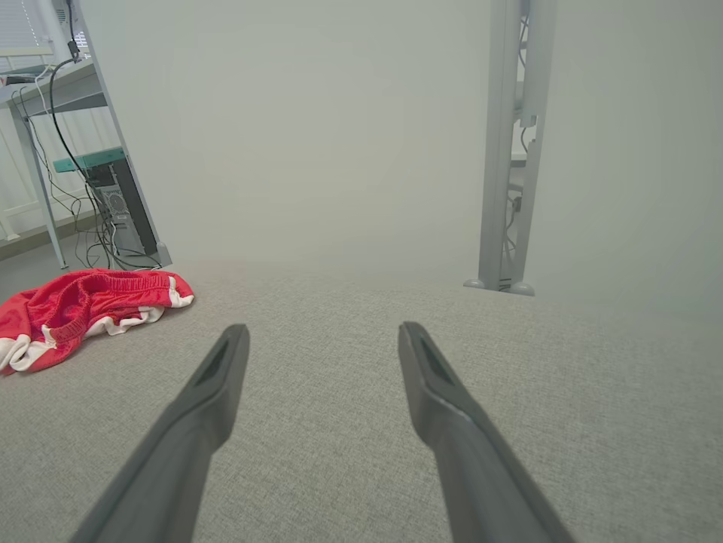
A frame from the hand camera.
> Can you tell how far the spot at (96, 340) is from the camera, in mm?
Around 351 millimeters.
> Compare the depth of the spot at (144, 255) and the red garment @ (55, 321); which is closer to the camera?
The red garment @ (55, 321).
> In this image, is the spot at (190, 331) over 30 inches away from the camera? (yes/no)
No.
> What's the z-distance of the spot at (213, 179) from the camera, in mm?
Around 905 millimeters.
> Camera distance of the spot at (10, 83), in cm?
Around 113.1 centimeters.
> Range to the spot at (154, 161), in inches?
Around 38.8 inches.
